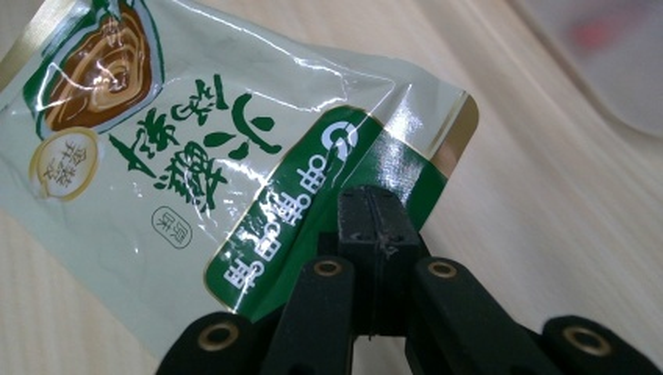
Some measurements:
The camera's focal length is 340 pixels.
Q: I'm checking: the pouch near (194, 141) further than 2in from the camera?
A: Yes
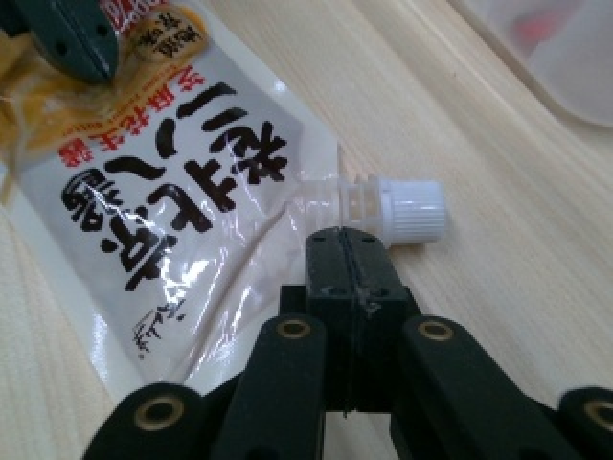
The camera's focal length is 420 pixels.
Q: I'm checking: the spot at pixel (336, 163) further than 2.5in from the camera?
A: Yes
